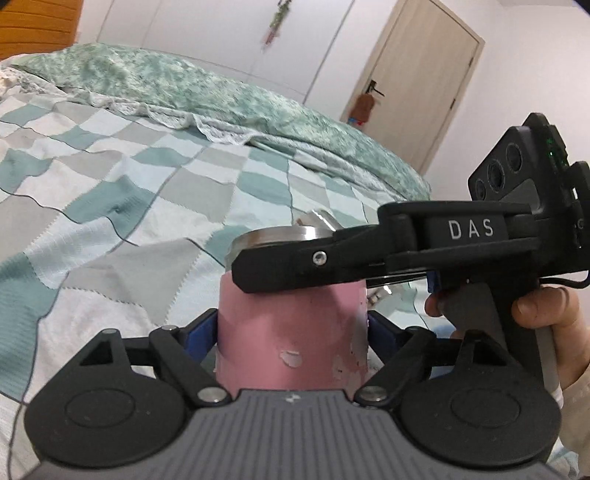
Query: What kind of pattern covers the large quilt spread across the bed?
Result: Patchwork of checkered squares
Query: Which one is less deep in the scene, pixel (326, 144) or the pink cup at pixel (291, 332)?
Result: The pink cup at pixel (291, 332)
Query: what depth is pixel (301, 87) at
I need it in cm.
Result: Roughly 171.9 cm
Query: Is distance camera to the green blanket at pixel (221, 92) smaller than 37 cm?
Result: Nope
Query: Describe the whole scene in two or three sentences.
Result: A black gripper is closed around a pink container with a metallic rim, in front of a bed with a green, grey and white quilt. A second hand-held gripper marked DAS is at the right, with a person's hand around it. White cabinet-like panels and a light wooden door stand in the background.
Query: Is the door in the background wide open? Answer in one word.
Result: No
